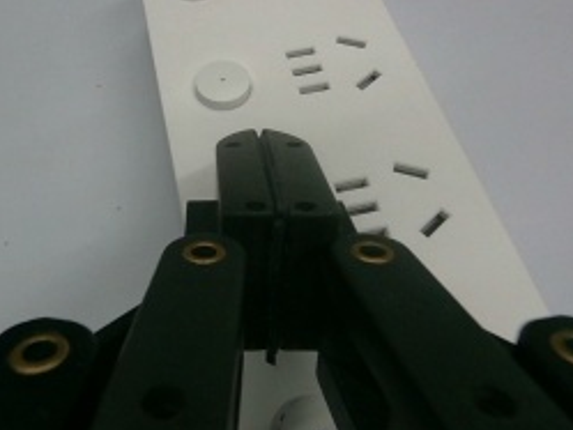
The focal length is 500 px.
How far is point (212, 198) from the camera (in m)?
0.10
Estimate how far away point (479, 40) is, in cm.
17.7
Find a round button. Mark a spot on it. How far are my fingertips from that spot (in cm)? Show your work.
Where the fingertips would meet: at (247, 178), depth ≈ 10.8 cm
Round button: at (224, 81), depth ≈ 12.7 cm
Forward = object depth - fingertip depth = 12.7 - 10.8 = 1.9 cm
Right of the fingertips ≈ -0.5 cm
Down from the fingertips ≈ -2.5 cm
Total distance = √(forward² + right² + down²) = √(1.9² + (-0.5)² + (-2.5)²) = 3.2 cm
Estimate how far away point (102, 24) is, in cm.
18.5
